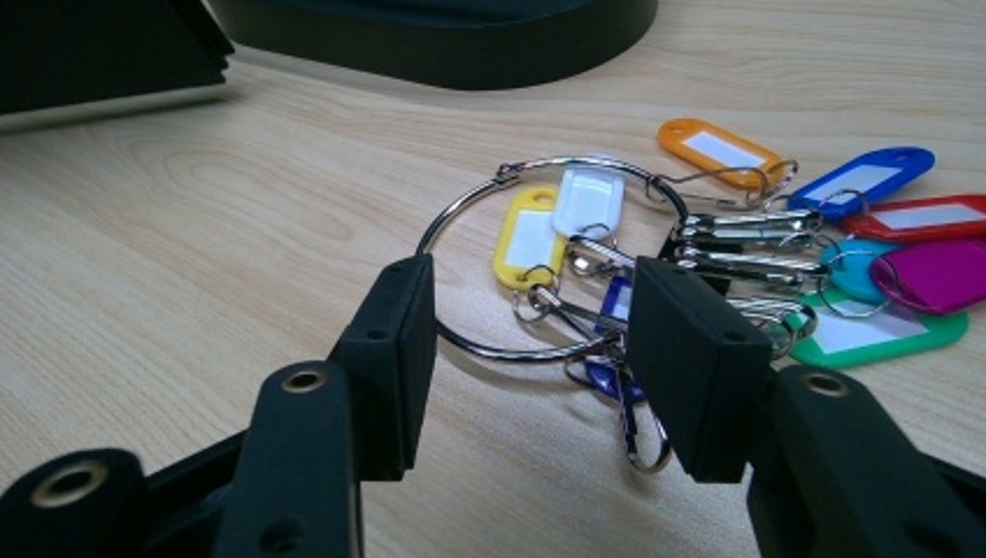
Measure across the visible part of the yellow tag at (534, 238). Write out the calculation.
True size ≈ 2.0 cm
Endpoints: (501, 238), (561, 238)
Size in pixels = 561 - 501 = 60 px
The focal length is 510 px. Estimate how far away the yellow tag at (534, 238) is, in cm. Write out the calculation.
Depth = focal length · true size / size in pixels = 510 · 2.0 / 60 = 17.0 cm
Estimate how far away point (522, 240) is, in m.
0.166
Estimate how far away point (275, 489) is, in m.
0.051
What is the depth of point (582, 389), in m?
0.136
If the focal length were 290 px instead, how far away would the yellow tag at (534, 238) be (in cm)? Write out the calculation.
Depth = focal length · true size / size in pixels = 290 · 2.0 / 60 = 9.7 cm
